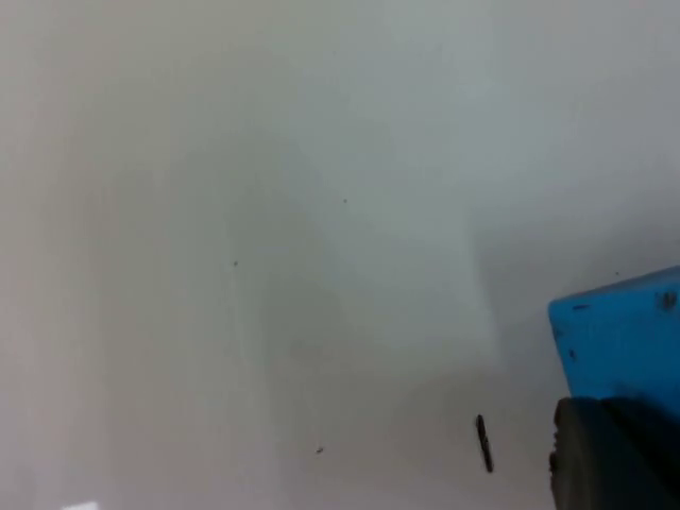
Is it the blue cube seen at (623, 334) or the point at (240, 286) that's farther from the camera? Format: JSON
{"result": "point at (240, 286)"}
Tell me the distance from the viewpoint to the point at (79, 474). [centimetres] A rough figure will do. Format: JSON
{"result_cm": 14}
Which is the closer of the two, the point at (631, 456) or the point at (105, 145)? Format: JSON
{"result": "point at (631, 456)"}
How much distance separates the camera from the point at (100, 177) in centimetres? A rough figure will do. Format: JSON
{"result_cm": 14}
